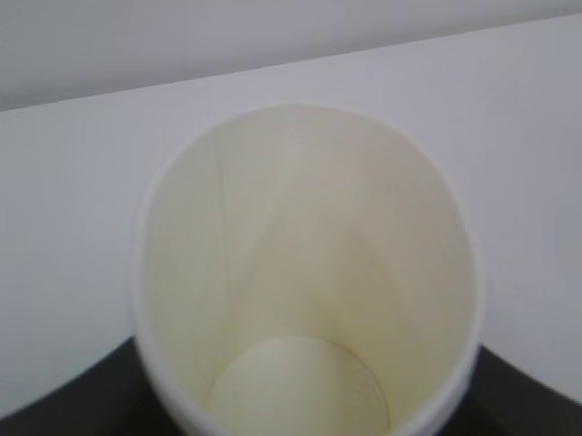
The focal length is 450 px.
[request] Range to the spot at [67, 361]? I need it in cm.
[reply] ~16.2 cm
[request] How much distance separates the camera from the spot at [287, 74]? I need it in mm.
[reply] ~349 mm
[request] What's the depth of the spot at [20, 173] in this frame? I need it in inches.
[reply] ~10.2 in
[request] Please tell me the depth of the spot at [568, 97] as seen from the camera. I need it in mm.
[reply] ~299 mm
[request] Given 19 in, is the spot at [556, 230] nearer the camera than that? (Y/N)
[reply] Y
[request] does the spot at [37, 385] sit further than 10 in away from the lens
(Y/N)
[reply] N
